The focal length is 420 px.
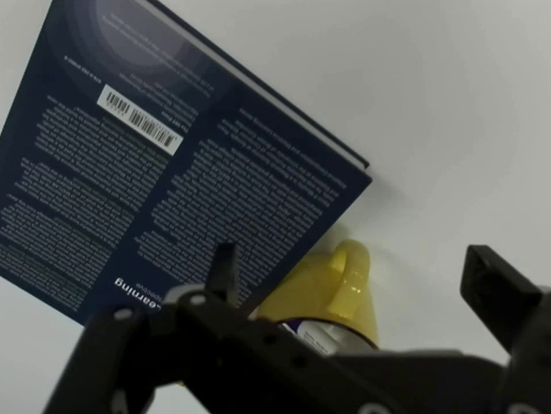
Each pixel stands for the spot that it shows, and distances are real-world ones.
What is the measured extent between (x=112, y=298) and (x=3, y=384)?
0.244 metres

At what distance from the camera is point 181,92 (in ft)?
0.811

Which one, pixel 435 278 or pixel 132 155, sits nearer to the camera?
pixel 132 155

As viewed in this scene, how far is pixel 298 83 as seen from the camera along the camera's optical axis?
275mm

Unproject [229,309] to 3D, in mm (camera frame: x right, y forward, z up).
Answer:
(-12, 113, -28)

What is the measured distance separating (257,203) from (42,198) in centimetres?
15.4

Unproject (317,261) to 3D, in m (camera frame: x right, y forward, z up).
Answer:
(0.031, 0.319, -0.041)

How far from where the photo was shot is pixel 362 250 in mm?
276

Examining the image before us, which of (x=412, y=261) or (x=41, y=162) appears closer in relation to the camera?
(x=41, y=162)

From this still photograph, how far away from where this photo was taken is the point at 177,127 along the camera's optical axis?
10.13 inches

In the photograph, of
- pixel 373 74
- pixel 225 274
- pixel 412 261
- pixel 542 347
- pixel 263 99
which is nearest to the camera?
pixel 542 347

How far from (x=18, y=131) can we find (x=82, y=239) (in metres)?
0.084

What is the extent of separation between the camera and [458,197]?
297 millimetres

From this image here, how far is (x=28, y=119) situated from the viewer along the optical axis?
269 mm

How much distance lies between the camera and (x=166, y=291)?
31.4 centimetres

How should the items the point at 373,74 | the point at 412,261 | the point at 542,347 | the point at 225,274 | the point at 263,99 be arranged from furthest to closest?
the point at 412,261
the point at 373,74
the point at 263,99
the point at 225,274
the point at 542,347

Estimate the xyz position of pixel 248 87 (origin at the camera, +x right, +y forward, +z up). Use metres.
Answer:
(-0.016, 0.241, 0.068)

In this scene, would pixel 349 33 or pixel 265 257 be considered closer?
pixel 349 33

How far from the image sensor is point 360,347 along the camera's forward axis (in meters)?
0.287

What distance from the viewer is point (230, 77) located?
240 mm

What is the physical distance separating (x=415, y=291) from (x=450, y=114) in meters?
0.142

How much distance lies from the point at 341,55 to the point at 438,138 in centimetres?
8.4

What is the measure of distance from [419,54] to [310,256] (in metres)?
0.160
